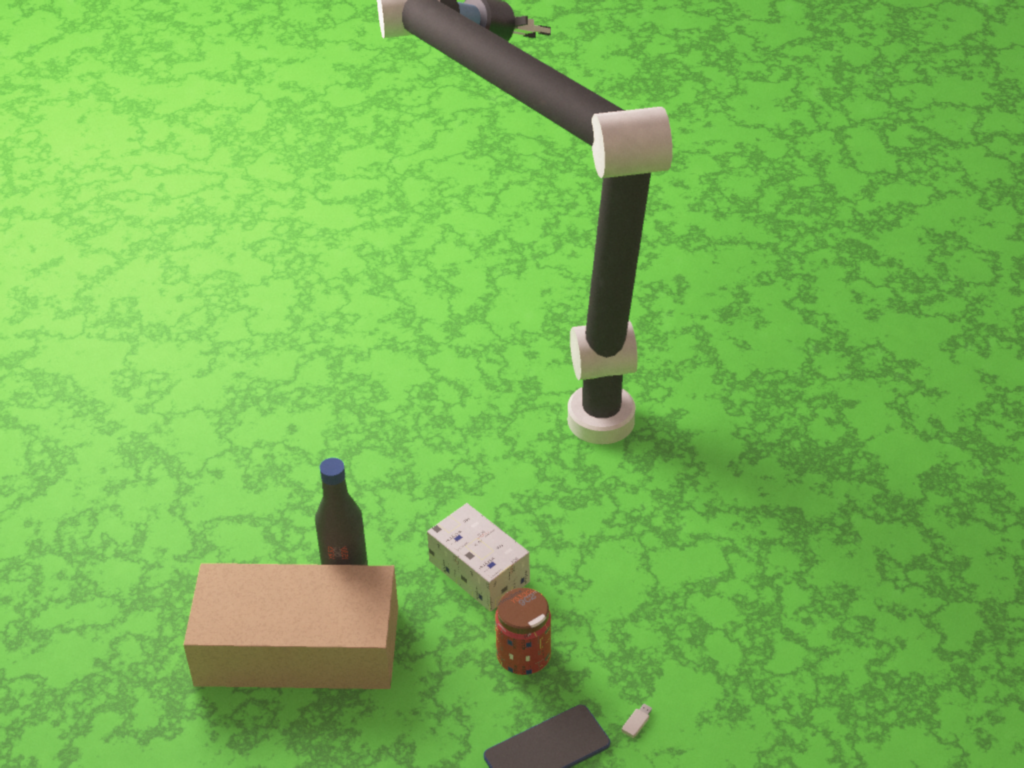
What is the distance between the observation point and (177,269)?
2.617m

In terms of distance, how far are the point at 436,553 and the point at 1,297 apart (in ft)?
2.938

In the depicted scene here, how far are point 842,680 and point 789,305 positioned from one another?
702mm

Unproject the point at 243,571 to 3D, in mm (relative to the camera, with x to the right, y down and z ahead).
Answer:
(-337, 236, 2060)

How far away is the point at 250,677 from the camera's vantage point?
2.022 metres

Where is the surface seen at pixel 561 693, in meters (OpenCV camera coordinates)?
(0.061, 0.382, 2.024)

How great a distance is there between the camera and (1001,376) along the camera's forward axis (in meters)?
2.417

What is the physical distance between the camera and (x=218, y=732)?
1990 mm

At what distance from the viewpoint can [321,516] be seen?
203.0cm

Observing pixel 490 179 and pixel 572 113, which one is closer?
pixel 572 113

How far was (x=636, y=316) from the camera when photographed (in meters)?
2.523

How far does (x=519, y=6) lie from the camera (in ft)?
10.405

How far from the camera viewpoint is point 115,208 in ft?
8.966

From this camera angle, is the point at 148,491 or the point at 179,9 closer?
the point at 148,491

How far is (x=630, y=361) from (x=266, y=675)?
0.643 metres

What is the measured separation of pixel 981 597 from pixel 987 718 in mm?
188

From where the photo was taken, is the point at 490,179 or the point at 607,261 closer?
the point at 607,261
